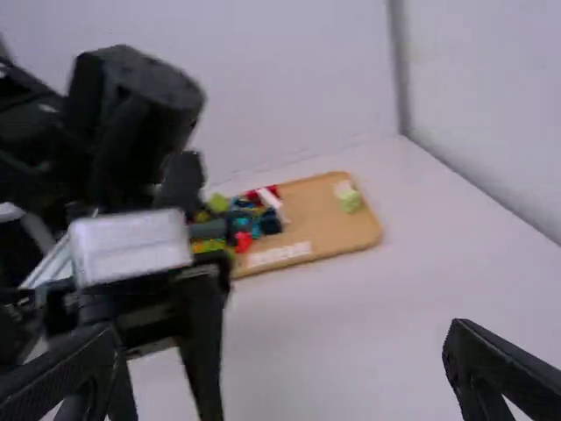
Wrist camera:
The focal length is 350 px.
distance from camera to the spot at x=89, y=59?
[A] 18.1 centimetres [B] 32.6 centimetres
A
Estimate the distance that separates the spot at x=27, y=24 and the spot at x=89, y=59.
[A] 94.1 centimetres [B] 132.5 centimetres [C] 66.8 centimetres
C
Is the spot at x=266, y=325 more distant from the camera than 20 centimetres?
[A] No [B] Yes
B
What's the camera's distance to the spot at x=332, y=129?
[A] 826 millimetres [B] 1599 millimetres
A
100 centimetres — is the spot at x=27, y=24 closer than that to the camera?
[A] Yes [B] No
A
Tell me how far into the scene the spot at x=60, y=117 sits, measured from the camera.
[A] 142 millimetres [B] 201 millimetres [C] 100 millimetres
B
